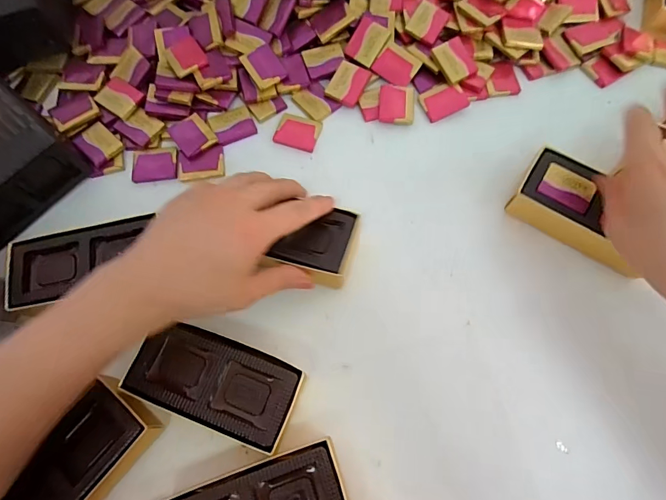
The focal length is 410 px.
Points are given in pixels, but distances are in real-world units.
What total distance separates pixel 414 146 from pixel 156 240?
238mm

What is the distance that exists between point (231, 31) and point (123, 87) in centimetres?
11.7

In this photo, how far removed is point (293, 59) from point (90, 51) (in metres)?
0.200

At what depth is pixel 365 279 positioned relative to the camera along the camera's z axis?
12.84 inches

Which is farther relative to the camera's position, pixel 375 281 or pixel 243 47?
pixel 243 47

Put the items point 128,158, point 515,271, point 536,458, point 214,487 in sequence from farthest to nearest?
point 128,158, point 515,271, point 536,458, point 214,487

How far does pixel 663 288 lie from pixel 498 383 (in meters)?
0.120

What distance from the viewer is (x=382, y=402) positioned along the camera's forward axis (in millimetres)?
295

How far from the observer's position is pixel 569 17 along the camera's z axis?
0.404 metres

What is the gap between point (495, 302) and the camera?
0.319m

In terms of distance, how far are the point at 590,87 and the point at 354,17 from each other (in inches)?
9.41

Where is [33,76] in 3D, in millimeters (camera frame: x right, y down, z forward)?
(-295, -171, 401)

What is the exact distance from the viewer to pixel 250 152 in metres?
0.371

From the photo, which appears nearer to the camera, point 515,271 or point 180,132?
point 515,271

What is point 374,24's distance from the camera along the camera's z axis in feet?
1.279

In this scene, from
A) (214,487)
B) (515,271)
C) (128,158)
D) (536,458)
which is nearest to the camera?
(214,487)

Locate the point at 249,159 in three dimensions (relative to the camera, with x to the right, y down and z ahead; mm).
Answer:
(-75, -81, 367)

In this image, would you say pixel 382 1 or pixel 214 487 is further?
pixel 382 1

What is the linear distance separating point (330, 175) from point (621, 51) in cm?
31.4

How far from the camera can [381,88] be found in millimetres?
389

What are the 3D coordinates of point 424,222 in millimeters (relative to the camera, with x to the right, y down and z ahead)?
(78, -24, 347)

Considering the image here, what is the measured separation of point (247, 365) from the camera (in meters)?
0.283

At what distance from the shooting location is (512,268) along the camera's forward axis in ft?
1.083
